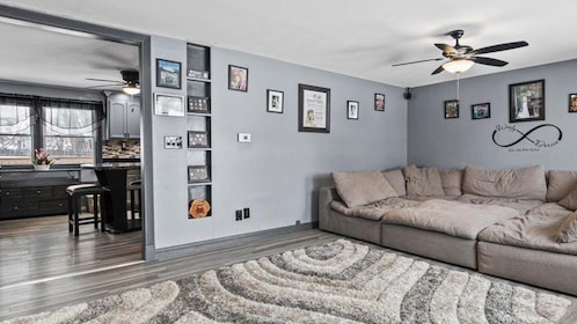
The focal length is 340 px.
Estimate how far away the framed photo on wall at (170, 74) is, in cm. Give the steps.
Edges: (169, 60), (169, 88)
True span ≈ 30.4 cm
Span in pixels = 88 - 60 = 28 px
Depth = focal length · true span / span in pixels = 340 · 30.4 / 28 = 369.1 cm
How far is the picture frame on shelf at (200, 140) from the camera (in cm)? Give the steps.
Edges: (187, 139), (210, 139)
True span ≈ 25.9 cm
Span in pixels = 210 - 187 = 23 px
Depth = focal length · true span / span in pixels = 340 · 25.9 / 23 = 382.9 cm
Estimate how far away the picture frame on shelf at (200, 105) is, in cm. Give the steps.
Edges: (187, 104), (210, 104)
True span ≈ 26.2 cm
Span in pixels = 210 - 187 = 23 px
Depth = focal length · true span / span in pixels = 340 · 26.2 / 23 = 387.3 cm
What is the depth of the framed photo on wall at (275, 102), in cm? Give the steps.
Edges: (275, 90), (275, 113)
True span ≈ 30.7 cm
Span in pixels = 113 - 90 = 23 px
Depth = focal length · true span / span in pixels = 340 · 30.7 / 23 = 453.8 cm
